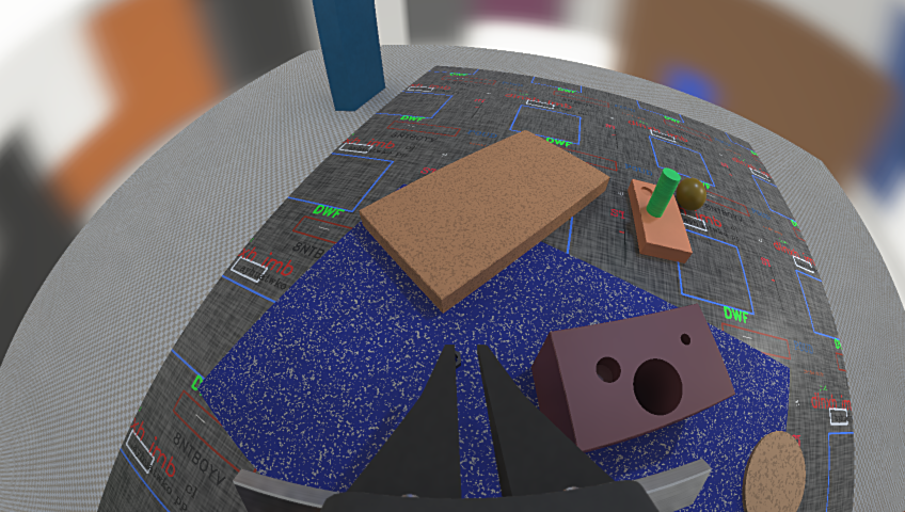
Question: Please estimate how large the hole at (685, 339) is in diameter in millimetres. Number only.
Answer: 8

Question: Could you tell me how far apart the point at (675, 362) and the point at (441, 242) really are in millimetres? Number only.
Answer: 194

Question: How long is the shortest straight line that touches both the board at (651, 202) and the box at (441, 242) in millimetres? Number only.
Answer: 31

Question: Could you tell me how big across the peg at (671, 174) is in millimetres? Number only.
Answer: 20

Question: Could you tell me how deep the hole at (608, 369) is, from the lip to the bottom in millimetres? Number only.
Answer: 12

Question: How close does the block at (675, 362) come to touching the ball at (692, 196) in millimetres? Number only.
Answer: 182

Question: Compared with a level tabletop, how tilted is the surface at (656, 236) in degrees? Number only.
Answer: 0

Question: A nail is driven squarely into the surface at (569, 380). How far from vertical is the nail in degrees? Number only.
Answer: 1

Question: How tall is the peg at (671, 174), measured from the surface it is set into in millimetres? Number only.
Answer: 49

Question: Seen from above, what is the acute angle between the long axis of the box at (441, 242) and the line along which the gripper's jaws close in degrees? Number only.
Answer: 40

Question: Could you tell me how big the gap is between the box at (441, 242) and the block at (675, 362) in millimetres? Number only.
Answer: 75

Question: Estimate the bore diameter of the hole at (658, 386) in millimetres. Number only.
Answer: 34

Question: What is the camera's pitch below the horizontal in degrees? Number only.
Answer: 50

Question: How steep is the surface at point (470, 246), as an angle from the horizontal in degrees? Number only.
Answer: 0

